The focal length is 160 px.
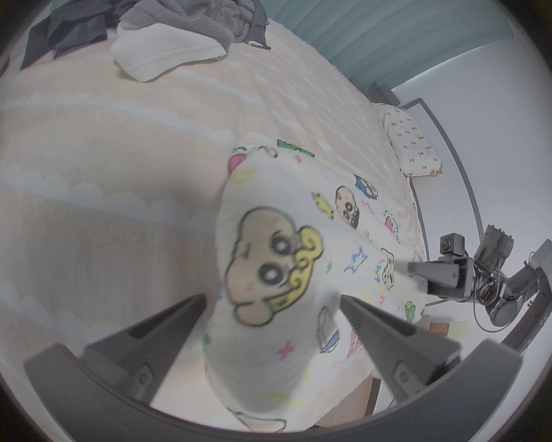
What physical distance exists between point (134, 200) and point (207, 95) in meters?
0.13

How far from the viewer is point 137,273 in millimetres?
67

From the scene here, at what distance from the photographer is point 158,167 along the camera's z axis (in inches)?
3.41

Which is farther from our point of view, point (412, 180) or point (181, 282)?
point (412, 180)

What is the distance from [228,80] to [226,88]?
0.062 ft

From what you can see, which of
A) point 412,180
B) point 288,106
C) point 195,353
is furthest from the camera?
point 412,180

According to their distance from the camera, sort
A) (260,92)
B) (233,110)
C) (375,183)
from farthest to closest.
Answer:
(375,183) > (260,92) > (233,110)

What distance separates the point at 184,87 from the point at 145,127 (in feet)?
0.21

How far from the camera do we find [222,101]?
131mm

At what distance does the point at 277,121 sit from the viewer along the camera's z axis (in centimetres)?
17.3

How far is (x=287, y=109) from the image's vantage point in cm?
19.6

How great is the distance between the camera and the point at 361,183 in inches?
7.85

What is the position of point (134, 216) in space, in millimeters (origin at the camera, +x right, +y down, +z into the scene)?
(-85, -2, 73)

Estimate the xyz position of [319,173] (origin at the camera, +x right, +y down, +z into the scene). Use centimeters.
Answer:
(3.7, -4.0, 12.5)

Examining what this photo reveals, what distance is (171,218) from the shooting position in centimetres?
8.6

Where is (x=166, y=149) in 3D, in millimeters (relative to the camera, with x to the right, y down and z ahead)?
(-79, -52, 92)

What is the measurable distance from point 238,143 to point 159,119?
0.236ft

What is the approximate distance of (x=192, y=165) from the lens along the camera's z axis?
102mm

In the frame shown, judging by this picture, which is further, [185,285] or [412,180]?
[412,180]

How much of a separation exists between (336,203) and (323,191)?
0.02 meters

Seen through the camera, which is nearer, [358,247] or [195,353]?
[195,353]

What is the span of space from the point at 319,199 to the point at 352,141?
0.32 meters

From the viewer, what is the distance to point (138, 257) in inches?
2.73
